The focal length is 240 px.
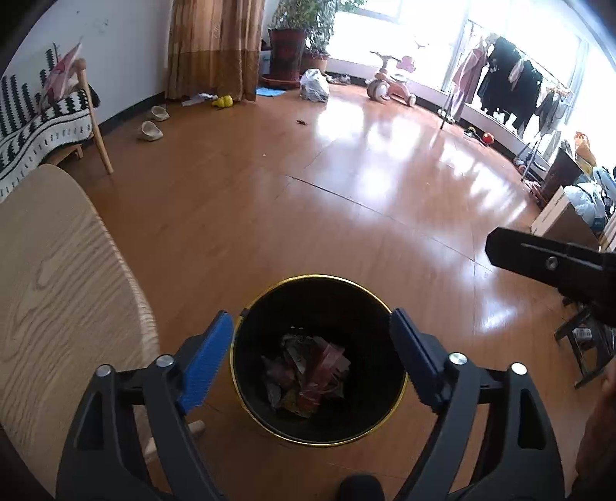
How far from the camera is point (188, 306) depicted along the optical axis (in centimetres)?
53.6

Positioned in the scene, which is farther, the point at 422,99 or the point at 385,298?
the point at 422,99

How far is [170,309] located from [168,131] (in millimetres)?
1118

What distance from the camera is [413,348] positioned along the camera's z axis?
0.078 meters

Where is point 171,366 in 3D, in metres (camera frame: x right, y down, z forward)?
(-0.047, 0.040, 0.064)

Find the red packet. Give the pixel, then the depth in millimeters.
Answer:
(327, 362), 422 millimeters

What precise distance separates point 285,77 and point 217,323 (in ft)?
7.342

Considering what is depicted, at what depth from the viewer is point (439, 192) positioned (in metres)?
1.033

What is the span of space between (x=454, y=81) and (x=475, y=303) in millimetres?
1953

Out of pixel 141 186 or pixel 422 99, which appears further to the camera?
pixel 422 99

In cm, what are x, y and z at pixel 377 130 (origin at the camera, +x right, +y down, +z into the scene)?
(44.8, -77.7, 136.9)

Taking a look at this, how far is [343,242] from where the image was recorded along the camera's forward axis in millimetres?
735

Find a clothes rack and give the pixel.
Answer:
[512, 84]

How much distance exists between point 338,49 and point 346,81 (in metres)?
0.482

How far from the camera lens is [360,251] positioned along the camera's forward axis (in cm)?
72.5

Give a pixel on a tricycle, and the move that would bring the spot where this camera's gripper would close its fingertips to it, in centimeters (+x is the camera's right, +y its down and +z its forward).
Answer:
(392, 80), offset (84.5, -173.6, 170.1)

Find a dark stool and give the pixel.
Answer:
(585, 342)

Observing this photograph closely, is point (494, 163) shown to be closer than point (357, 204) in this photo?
No

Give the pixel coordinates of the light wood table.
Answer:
[57, 308]

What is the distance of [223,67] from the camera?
1.237 meters

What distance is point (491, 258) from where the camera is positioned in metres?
0.086

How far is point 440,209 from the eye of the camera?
943 millimetres
